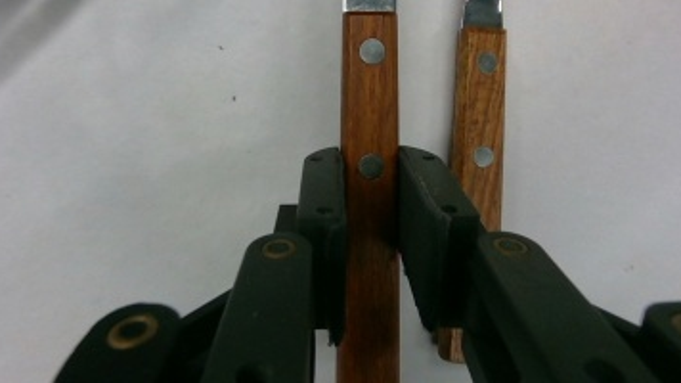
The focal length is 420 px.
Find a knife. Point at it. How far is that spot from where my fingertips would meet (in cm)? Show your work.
Where the fingertips would meet: pixel (369, 181), depth ≈ 11.4 cm
Knife: pixel (370, 104), depth ≈ 8.6 cm
Ahead = object depth - fingertip depth = 8.6 - 11.4 = -2.8 cm
Right of the fingertips ≈ -0.2 cm
Down from the fingertips ≈ -1.8 cm
Distance = √(ahead² + right² + down²) = √((-2.8)² + (-0.2)² + (-1.8)²) = 3.3 cm
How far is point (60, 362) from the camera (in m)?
0.12
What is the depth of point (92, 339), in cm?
5.3
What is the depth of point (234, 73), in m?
0.12
